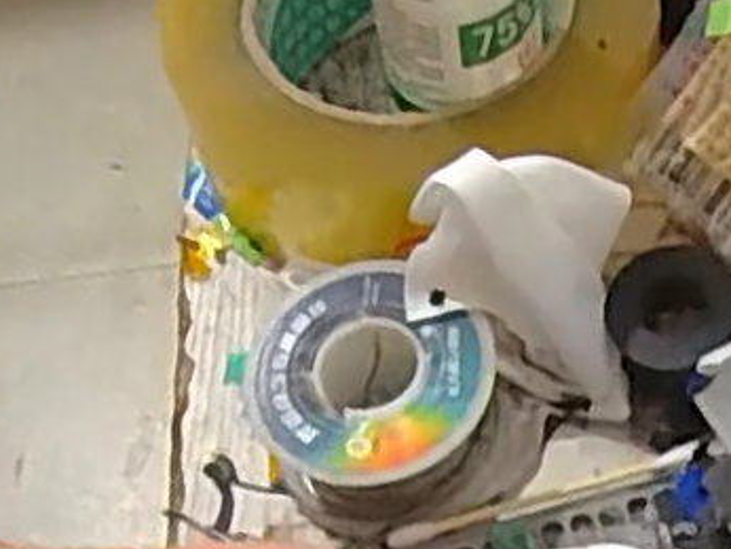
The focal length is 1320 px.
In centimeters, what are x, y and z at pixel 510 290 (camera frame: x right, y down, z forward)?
(3.1, 0.3, 28.6)

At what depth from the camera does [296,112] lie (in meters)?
0.315

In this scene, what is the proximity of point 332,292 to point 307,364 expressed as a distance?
1.9 centimetres

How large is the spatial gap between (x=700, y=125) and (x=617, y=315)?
4.7 cm

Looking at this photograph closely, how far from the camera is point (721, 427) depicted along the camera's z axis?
28.0 cm

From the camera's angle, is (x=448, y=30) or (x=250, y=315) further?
(x=250, y=315)

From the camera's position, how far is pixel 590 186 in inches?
11.20

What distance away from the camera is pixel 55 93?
142.2 cm

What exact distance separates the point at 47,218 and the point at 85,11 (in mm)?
253

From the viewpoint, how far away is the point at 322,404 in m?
0.286

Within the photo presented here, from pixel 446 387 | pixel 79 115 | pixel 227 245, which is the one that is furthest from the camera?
pixel 79 115

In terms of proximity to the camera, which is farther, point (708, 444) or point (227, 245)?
point (227, 245)

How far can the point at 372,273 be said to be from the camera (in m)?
0.301

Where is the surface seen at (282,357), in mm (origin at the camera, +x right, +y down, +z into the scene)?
(-18, 18, 293)

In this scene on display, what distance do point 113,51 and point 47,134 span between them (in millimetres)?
115

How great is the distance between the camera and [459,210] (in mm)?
279

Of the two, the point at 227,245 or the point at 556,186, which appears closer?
the point at 556,186

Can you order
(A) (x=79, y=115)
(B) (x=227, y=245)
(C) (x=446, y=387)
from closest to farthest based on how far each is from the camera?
(C) (x=446, y=387), (B) (x=227, y=245), (A) (x=79, y=115)

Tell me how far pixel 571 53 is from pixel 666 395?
0.084 m

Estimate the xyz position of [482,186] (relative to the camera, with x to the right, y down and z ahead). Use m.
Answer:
(0.025, -0.018, 0.276)

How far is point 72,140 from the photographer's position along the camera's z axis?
1392 millimetres

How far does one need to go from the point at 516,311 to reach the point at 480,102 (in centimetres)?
5.3

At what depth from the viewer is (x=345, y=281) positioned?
30.2 centimetres
